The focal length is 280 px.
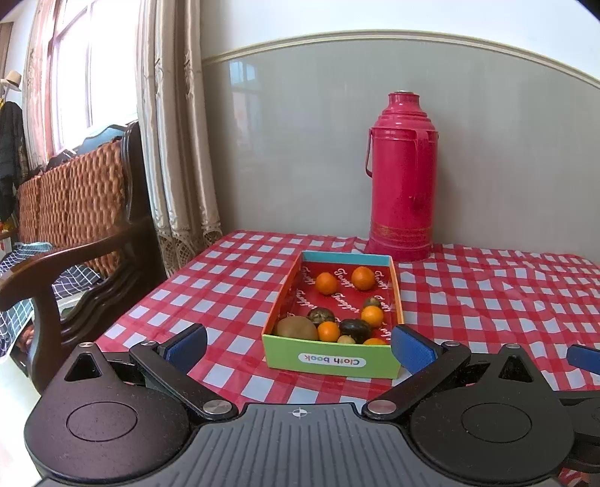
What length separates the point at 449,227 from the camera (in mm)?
646

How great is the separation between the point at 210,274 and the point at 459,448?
1.842 ft

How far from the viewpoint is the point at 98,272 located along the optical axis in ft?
2.72

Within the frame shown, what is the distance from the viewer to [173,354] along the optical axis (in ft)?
0.32

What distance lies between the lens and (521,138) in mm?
484

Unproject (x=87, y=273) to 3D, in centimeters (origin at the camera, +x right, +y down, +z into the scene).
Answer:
(-76.5, 5.2, 80.0)

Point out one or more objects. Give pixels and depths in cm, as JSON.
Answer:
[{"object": "box", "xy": [329, 360], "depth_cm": 30.0}]

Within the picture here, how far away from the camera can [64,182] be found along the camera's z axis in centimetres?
88.6

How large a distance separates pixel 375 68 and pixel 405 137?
0.25 meters

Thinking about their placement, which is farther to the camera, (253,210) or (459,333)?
(253,210)

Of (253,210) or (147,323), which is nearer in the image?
(147,323)

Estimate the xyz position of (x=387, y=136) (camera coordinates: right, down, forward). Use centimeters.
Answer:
(16.9, -23.6, 48.6)

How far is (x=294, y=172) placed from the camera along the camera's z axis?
0.72 m

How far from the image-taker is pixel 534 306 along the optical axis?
14.74 inches

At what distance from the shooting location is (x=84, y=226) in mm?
830

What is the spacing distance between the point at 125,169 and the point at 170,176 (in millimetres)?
225

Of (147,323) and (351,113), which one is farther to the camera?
(351,113)

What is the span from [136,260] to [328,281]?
0.64 meters
